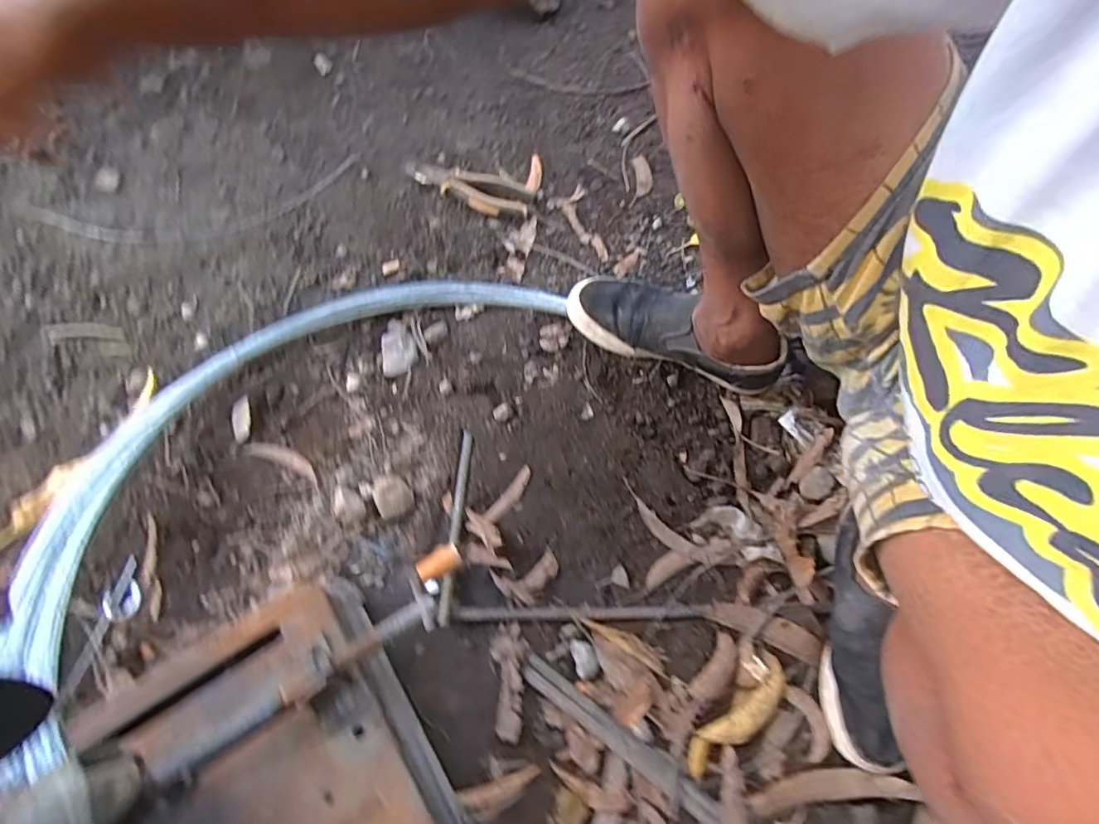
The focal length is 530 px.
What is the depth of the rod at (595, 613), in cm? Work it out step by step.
Edges: (451, 615), (709, 612)
Physical size ≈ 26.7 cm
Size in pixels = sqrt((709 - 451)^2 + (615 - 612)^2) = 258 px
Distance from the camera = focal length * physical size / size in pixels = 530 * 26.7 / 258 = 54.8 cm
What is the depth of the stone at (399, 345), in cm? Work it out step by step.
Edges: (396, 319), (396, 377)
Physical size ≈ 7.3 cm
Size in pixels = 377 - 319 = 58 px
Distance from the camera = focal length * physical size / size in pixels = 530 * 7.3 / 58 = 66.7 cm
